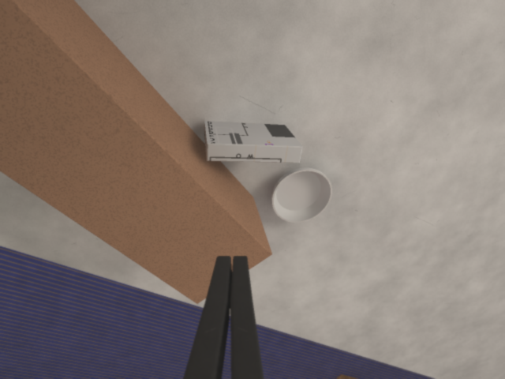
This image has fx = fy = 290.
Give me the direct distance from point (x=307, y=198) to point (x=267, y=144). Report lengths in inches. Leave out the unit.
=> 4.4
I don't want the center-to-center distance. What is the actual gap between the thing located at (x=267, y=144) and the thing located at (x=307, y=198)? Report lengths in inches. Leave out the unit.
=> 1.2
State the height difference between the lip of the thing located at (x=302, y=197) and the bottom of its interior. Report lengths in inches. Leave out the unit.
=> 0.5
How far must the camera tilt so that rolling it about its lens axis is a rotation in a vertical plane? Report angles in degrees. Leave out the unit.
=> 58
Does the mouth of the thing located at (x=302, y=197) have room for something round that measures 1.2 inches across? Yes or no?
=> yes
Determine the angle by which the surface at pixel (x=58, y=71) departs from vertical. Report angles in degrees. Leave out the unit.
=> 90
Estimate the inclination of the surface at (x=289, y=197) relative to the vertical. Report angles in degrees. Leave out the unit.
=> 90
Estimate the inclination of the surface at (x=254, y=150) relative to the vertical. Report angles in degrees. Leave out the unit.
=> 89
